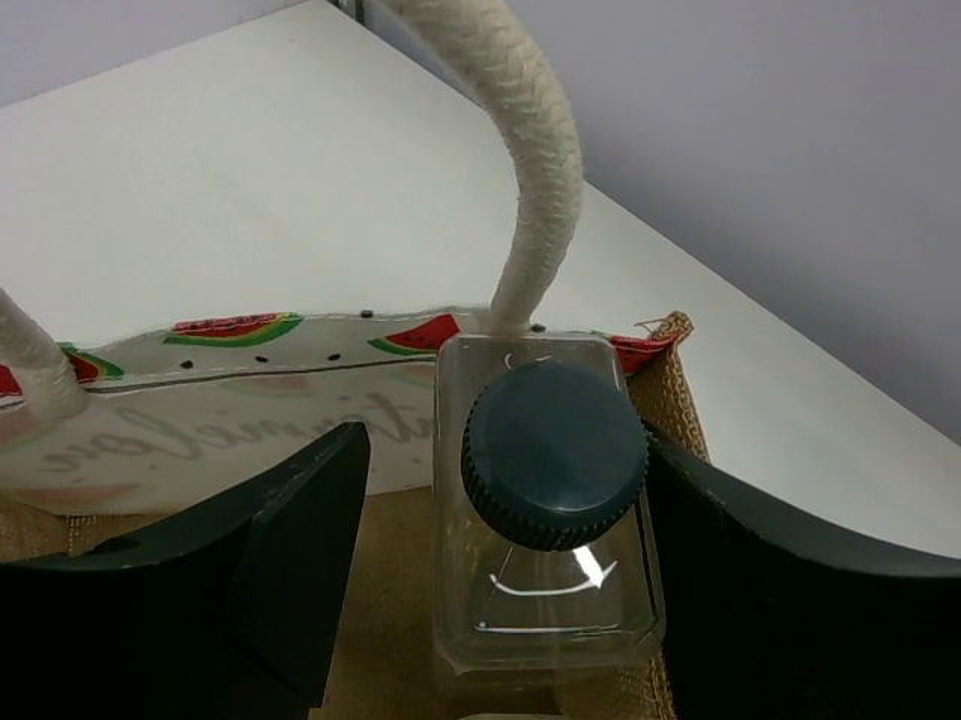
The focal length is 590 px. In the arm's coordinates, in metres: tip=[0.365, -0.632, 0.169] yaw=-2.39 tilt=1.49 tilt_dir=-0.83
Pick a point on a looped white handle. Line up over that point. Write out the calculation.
Looped white handle: at (475, 36)
Where the gripper would land: (491, 436)
Error right in the image ≈ -0.015 m
Error up in the image ≈ 0.002 m
Image right, in the arm's axes = (cos(yaw), sin(yaw)) = (cos(-2.39), sin(-2.39)) = (-0.731, -0.683)
Image up, in the arm's axes = (-sin(yaw), cos(yaw)) = (0.683, -0.731)
Move = error right × image right + error up × image up = -0.015 × (-0.731, -0.683) + 0.002 × (0.683, -0.731) = (0.012, 0.009) m
Goal = tip + move = (0.365, -0.632) + (0.012, 0.009) = (0.377, -0.623) m
Length of the move = √(0.012² + 0.009²) = 0.015 m
Lined up before the move (within 0.02 m)? 0.015 < 0.02, so yes
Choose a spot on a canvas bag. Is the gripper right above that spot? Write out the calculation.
Canvas bag: at (185, 408)
Where the gripper would land: (491, 436)
Error right in the image ≈ -0.086 m
Error up in the image ≈ 0.015 m
Image right, in the arm's axes = (cos(yaw), sin(yaw)) = (cos(-2.39), sin(-2.39)) = (-0.731, -0.683)
Image up, in the arm's axes = (-sin(yaw), cos(yaw)) = (0.683, -0.731)
Move = error right × image right + error up × image up = -0.086 × (-0.731, -0.683) + 0.015 × (0.683, -0.731) = (0.073, 0.048) m
Goal = tip + move = (0.365, -0.632) + (0.073, 0.048) = (0.438, -0.584) m
Length of the move = √(0.073² + 0.048²) = 0.087 m
Lined up (within 0.02 m)? 0.087 ≥ 0.02, so no
